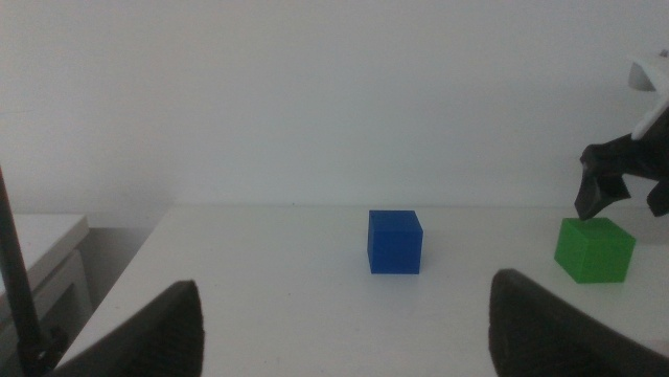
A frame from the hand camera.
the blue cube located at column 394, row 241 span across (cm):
5
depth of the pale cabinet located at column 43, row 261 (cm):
55
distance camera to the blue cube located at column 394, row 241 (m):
0.48
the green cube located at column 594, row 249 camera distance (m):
0.47
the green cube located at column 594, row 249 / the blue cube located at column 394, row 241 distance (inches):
8
